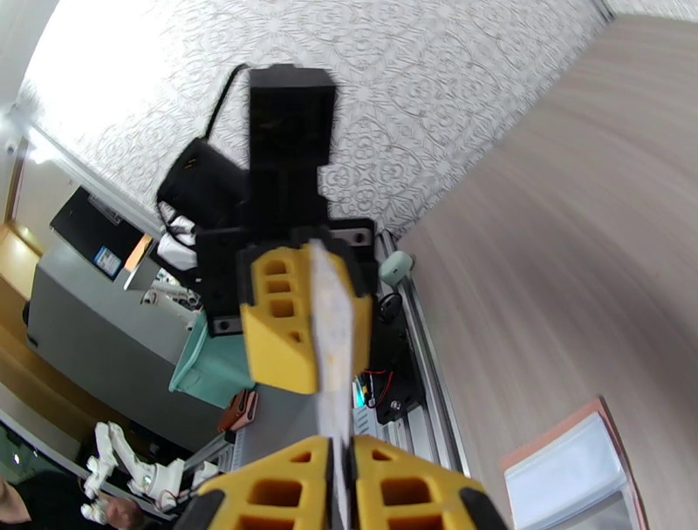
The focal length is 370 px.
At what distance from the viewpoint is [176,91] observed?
57.0 cm

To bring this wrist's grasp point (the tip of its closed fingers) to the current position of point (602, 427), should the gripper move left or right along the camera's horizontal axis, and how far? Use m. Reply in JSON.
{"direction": "right", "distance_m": 0.192}

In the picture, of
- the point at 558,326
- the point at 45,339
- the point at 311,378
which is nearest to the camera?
the point at 311,378

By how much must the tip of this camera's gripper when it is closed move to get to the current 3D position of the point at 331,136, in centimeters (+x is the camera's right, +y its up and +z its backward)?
(-1.0, 10.9, -6.8)

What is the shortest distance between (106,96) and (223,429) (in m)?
0.755

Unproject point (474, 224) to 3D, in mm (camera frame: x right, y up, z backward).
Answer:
(183, 66, -508)

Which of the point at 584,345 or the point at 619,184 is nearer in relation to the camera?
the point at 584,345

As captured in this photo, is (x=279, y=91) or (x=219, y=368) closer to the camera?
(x=279, y=91)

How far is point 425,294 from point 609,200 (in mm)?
287

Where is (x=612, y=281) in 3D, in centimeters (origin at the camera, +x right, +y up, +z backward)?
(24.7, -1.0, -27.3)

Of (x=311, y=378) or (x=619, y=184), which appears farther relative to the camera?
(x=619, y=184)

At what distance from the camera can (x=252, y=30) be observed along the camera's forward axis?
0.527 meters

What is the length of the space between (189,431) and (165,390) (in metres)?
0.375

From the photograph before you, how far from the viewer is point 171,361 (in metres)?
1.673

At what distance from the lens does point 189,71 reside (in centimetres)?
55.2

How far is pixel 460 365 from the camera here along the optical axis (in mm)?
383

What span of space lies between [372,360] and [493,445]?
0.202 m

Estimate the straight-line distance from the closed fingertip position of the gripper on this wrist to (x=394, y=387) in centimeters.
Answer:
36.4

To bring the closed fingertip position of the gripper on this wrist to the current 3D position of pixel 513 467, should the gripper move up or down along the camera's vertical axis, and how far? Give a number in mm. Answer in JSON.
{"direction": "down", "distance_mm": 118}

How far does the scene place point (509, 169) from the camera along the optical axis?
1.651 ft

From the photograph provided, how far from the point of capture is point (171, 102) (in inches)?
22.80

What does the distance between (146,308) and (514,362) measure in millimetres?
1902

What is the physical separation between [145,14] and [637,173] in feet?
2.706

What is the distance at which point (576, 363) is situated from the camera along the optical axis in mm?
266

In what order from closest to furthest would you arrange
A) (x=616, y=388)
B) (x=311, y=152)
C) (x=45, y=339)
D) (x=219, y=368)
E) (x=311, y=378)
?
(x=311, y=378)
(x=311, y=152)
(x=616, y=388)
(x=219, y=368)
(x=45, y=339)

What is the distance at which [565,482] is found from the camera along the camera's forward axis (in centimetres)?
20.1

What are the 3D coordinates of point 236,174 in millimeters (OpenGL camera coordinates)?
(-80, 68, -248)
